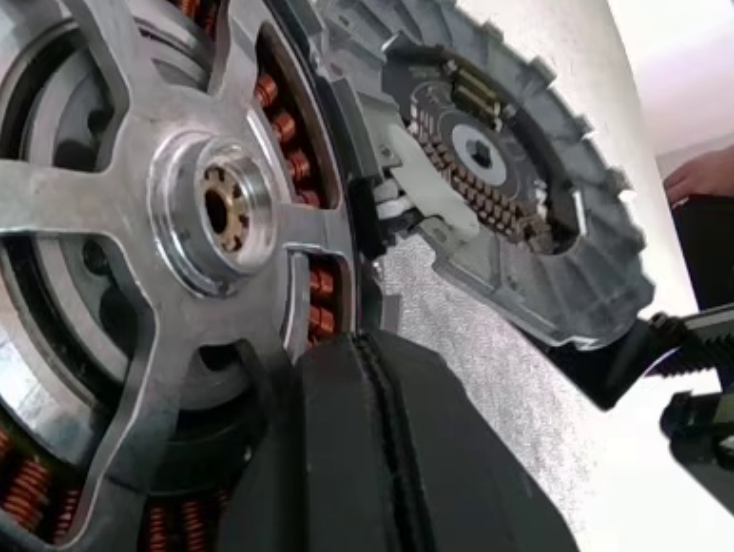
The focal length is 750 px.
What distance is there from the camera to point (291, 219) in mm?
114

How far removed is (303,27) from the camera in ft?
0.426

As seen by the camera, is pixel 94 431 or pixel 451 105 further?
pixel 451 105

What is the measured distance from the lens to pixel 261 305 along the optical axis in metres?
0.104

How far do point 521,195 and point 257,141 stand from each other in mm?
67

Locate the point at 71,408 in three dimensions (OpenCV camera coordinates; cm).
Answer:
(-3.3, 1.5, 8.1)

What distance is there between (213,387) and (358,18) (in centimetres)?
8.8

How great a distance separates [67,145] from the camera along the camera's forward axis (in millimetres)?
90

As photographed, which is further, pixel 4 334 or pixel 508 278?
pixel 508 278

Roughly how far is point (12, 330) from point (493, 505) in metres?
0.053

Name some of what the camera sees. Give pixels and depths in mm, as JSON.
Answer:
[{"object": "spoked rotor", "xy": [139, 212], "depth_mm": 89}]

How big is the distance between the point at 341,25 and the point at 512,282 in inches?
2.36

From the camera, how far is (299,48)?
128 mm

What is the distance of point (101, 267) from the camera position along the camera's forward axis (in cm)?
8.7

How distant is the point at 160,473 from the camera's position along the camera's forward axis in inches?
3.47

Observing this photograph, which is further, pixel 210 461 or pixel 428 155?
pixel 428 155

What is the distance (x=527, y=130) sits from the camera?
0.565 feet

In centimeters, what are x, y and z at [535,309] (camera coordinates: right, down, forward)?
(3.1, 0.6, 14.6)
